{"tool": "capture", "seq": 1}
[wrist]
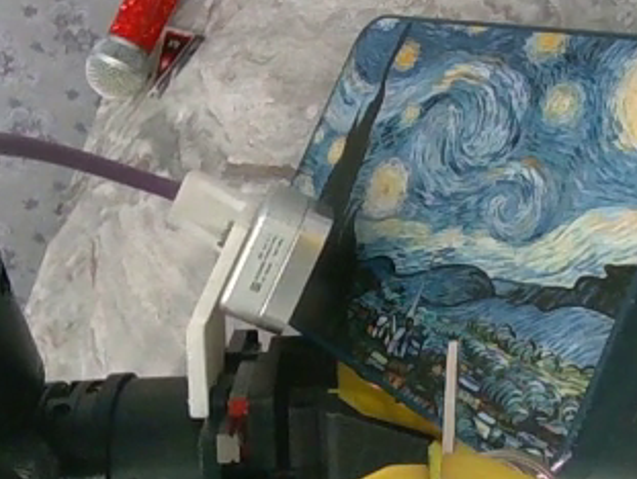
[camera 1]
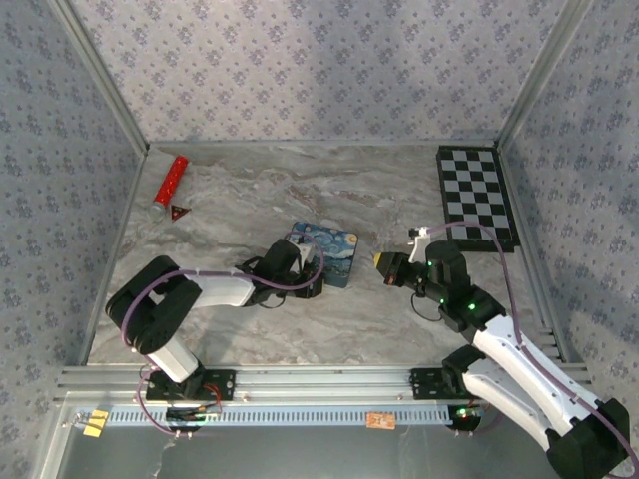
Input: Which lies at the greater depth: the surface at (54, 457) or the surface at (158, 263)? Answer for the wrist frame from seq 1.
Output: Depth comparison of the surface at (54, 457) and the surface at (158, 263): the farther is the surface at (158, 263).
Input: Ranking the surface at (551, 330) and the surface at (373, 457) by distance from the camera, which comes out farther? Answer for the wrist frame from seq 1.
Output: Between the surface at (551, 330) and the surface at (373, 457), the object deeper in the scene is the surface at (373, 457).
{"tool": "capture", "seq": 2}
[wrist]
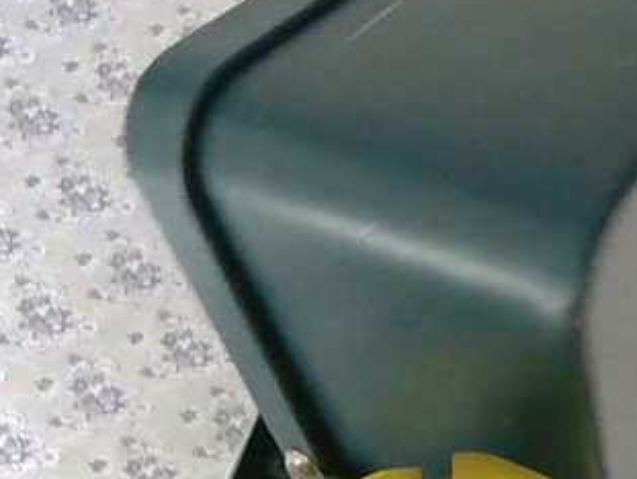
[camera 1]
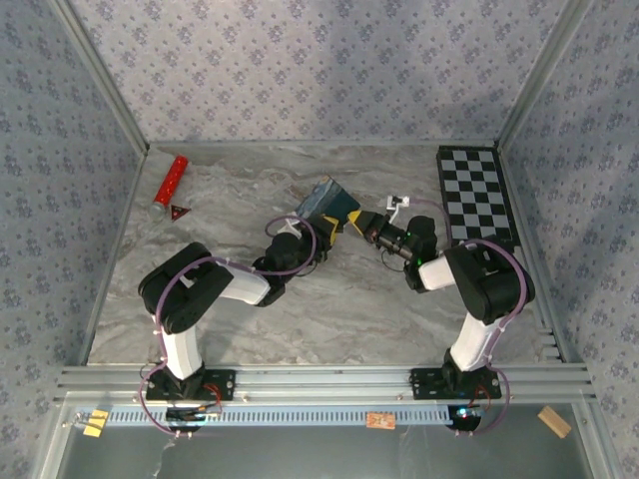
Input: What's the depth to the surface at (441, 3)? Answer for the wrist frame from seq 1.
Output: From the lens, the surface at (441, 3) is about 42.4 centimeters away.
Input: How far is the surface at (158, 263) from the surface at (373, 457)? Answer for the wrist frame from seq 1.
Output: The straight-line distance between the surface at (158, 263) and the surface at (373, 457) is 36.0 centimeters.
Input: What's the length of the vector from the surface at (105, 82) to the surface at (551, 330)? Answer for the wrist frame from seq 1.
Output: The estimated distance from the surface at (551, 330) to the surface at (105, 82) is 55.9 centimeters.
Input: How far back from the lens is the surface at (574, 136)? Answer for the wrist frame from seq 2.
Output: The distance between the camera and the surface at (574, 136) comes out to 8.2 centimeters.
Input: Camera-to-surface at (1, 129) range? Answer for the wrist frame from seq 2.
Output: From where the picture was taken, the surface at (1, 129) is about 76.6 centimeters away.
